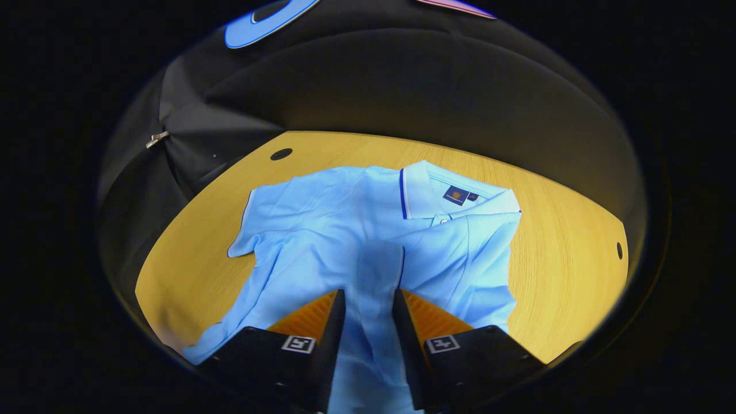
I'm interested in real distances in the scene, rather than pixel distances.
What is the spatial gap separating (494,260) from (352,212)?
172 mm

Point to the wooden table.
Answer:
(563, 252)

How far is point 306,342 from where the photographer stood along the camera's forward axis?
6.3 centimetres

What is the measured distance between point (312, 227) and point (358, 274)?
0.280 feet

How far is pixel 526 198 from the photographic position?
0.680 ft

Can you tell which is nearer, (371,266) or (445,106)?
(371,266)

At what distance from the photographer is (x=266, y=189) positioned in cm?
25.4

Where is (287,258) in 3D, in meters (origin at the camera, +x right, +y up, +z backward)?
(-0.085, -0.056, -0.174)

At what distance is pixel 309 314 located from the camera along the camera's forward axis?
0.326 ft

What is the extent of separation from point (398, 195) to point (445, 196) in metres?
0.062

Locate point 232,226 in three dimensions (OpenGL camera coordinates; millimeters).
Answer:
(-216, -26, -231)

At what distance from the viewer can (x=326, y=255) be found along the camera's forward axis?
17.9 cm

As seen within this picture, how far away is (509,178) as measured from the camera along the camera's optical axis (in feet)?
0.788

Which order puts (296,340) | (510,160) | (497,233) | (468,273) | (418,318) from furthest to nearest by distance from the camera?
(510,160) → (497,233) → (468,273) → (418,318) → (296,340)

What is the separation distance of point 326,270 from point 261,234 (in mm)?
98

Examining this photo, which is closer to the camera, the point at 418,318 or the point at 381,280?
the point at 418,318

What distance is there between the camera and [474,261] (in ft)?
0.485

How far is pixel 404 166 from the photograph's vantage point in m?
0.278
